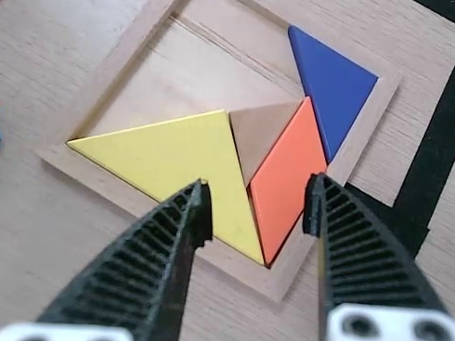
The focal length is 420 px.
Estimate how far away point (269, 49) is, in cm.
20.3
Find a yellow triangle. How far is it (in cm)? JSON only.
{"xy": [159, 157], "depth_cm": 18.1}
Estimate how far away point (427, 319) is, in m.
0.078
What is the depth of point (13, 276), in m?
0.172
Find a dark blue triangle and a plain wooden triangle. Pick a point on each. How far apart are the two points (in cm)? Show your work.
Dark blue triangle: at (338, 86), depth ~ 19.7 cm
Plain wooden triangle: at (258, 126), depth ~ 18.8 cm
Gap across the image ~ 4.2 cm
Depth gap = 19.7 - 18.8 = 0.9 cm
Distance = sqrt(gap across the image**2 + depth gap**2) = sqrt(4.2**2 + 0.9**2) = 4.3 cm
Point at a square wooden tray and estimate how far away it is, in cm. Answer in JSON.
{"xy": [204, 47], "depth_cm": 20.0}
